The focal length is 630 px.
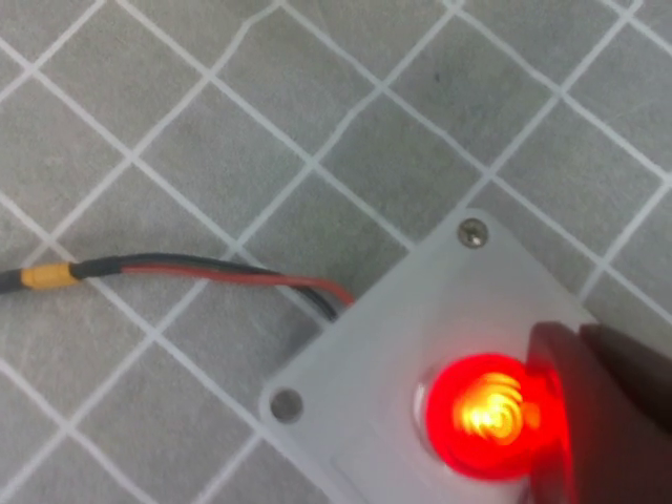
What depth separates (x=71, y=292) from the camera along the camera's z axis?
0.727 ft

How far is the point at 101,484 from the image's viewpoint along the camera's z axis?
8.32 inches

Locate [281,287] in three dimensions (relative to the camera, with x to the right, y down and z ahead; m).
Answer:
(-0.016, 0.010, 0.222)

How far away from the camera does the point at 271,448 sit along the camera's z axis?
0.700 ft

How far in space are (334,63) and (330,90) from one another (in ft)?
0.035

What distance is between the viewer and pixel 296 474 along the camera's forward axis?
0.695ft

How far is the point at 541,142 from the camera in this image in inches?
9.05

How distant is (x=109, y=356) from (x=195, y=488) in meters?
0.053

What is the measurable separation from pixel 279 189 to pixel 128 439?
0.100m

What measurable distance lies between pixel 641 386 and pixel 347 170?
0.505 feet

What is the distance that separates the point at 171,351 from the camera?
0.716ft

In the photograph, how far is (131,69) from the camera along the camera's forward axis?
0.234 m

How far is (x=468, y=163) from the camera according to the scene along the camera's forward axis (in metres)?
0.228

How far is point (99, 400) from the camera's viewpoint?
0.707ft

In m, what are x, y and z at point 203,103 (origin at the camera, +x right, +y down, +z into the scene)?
(-0.045, -0.057, 0.232)

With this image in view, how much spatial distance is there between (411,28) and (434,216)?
72 millimetres

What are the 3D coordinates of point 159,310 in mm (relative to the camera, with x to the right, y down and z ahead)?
(-58, 18, 221)

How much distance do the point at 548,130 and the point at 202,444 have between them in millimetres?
164
